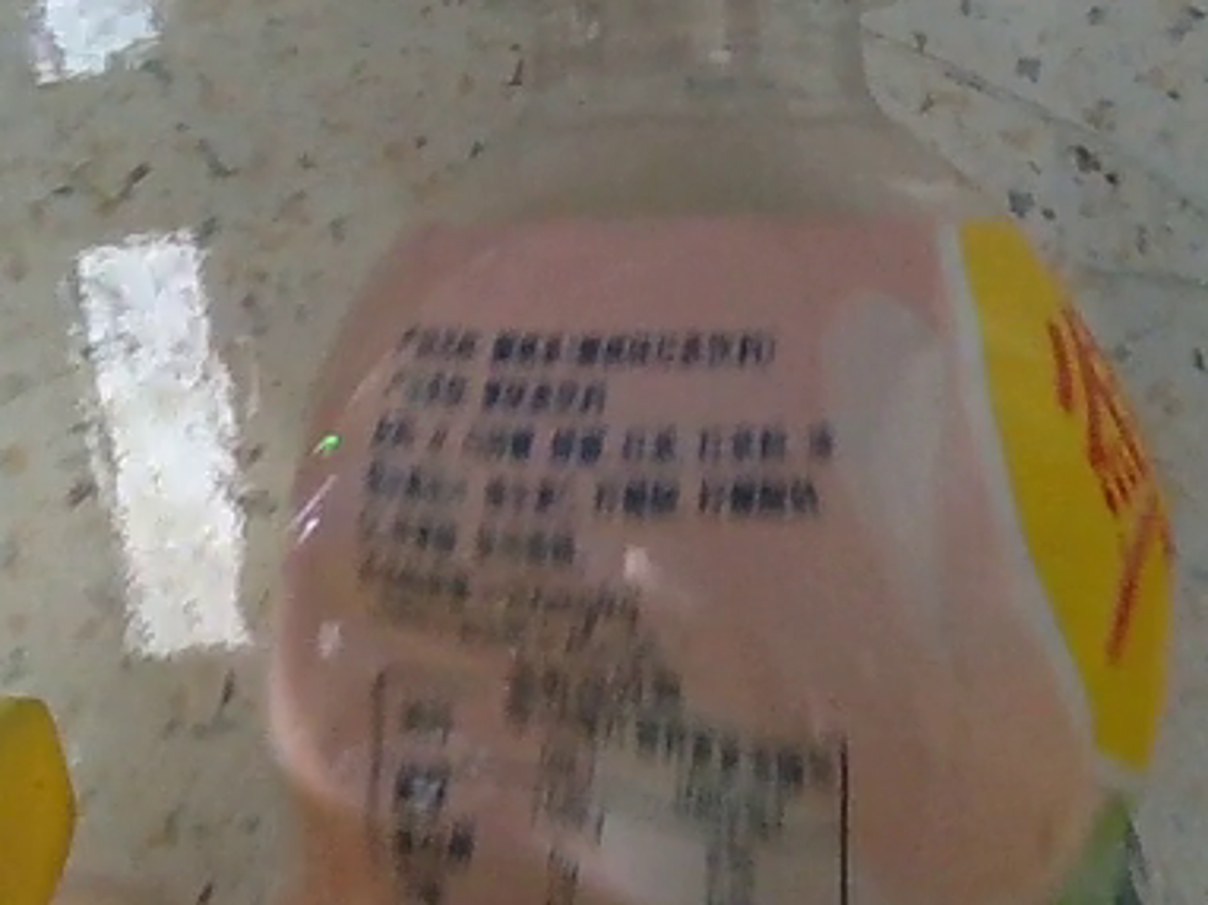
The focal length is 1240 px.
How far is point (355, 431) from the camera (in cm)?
7.8
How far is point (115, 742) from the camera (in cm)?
13.9
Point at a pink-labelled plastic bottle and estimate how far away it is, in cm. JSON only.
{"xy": [719, 574], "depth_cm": 6.9}
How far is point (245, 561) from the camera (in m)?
0.14
